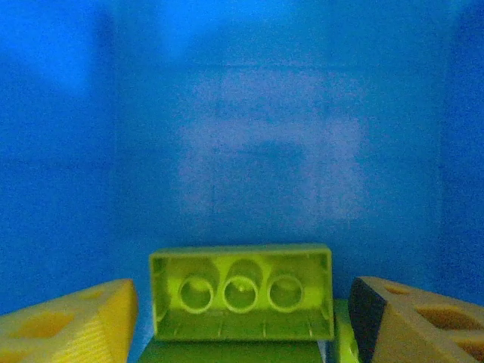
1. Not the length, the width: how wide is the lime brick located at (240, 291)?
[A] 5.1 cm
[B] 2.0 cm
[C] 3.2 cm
C
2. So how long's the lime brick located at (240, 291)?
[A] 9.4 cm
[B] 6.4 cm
B
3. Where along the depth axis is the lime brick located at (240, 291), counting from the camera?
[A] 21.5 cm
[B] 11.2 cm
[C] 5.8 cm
B
